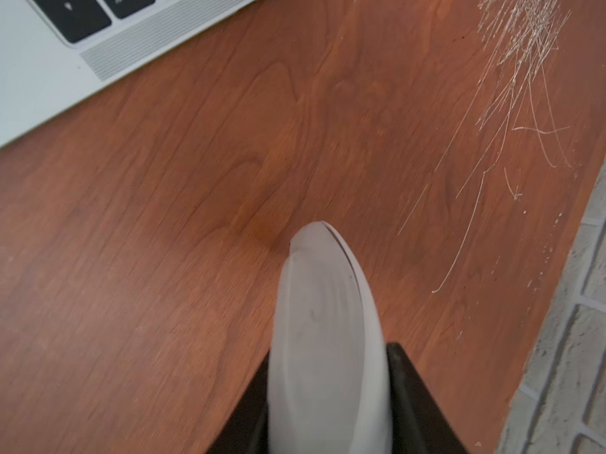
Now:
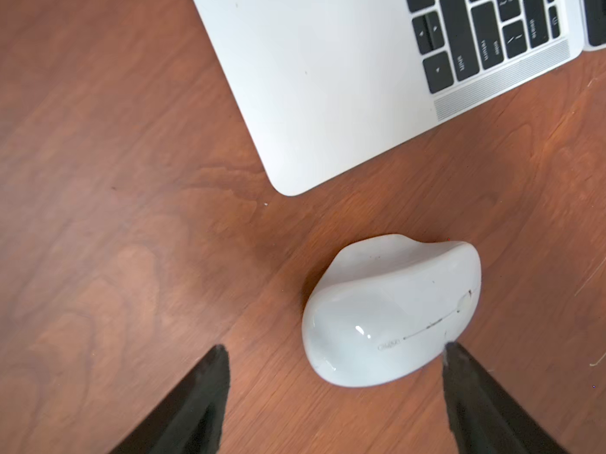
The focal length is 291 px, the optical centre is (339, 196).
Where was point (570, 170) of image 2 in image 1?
[357, 106]
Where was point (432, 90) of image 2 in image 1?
[71, 38]
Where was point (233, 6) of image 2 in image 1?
out of view
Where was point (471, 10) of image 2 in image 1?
out of view
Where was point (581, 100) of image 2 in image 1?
[349, 22]
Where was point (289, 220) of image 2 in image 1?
out of view
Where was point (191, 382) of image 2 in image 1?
on the gripper
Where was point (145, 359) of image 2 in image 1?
out of view
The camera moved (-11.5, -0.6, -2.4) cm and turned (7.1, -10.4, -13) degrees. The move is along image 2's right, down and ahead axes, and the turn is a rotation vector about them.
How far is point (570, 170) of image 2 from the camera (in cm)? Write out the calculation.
Match in image 1: (357, 106)
Lens distortion: small
Corrected for the turn = (357, 106) rotated by (-7.1, 10.4, 13) degrees = (426, 154)
Parallax in x = 426 − 570 = -144 px
Pixels from centre = 426 − 339 = 87 px
Depth = (focal length × move right − pixels from centre × move ahead) ÷ parallax = (291 × (-11.5) − 87 × (-2.4)) ÷ (-144) = (-3346.5 − (-208.8)) ÷ (-144) = -3137.7 ÷ (-144) = 21.8 cm
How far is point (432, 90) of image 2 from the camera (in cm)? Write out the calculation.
Match in image 1: (71, 38)
Lens distortion: small, but non-square pixels can throw off triangulation
Estimated depth ≈ 15.8 cm
